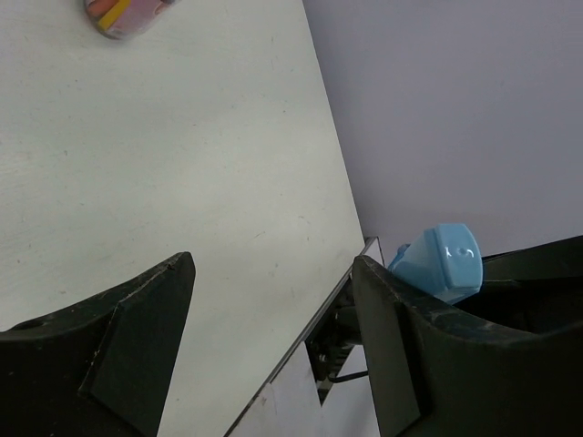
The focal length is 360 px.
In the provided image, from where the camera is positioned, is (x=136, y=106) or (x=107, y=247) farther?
(x=136, y=106)

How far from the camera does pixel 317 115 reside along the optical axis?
64.3 cm

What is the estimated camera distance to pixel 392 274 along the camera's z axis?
117 millimetres

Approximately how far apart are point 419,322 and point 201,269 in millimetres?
299

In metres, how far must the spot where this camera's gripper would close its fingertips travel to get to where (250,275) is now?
0.274

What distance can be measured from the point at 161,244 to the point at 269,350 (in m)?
0.198

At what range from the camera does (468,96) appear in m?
0.642

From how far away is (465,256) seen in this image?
0.107 meters

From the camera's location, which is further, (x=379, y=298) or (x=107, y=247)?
(x=107, y=247)

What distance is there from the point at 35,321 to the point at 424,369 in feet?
0.277

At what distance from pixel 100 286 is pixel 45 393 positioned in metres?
0.225

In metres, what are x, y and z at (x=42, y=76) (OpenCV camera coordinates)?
(-0.170, -0.102, 0.248)

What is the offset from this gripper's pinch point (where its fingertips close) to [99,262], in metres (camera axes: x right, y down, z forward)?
(-0.133, 0.014, 0.117)

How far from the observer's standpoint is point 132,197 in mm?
298

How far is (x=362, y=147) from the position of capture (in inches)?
29.78

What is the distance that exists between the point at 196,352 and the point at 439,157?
0.586m

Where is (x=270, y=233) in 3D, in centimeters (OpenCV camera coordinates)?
(-1.9, 1.5, 46.5)

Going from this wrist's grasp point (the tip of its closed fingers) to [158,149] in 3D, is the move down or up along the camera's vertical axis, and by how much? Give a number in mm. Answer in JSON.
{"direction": "up", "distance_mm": 83}

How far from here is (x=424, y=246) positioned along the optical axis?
11.3 cm

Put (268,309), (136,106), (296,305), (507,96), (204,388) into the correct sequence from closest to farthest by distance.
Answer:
(136,106), (204,388), (268,309), (296,305), (507,96)

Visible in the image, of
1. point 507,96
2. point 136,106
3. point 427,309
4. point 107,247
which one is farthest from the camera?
point 507,96

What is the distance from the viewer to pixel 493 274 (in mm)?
173

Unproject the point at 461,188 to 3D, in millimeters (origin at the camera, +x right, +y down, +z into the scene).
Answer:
(347, -67, 699)

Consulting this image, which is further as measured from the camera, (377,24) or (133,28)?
(377,24)

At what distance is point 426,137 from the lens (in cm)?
69.5

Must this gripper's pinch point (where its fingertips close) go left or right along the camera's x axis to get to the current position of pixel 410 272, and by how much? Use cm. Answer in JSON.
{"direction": "right", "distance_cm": 4.6}

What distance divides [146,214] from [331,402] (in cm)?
41.9
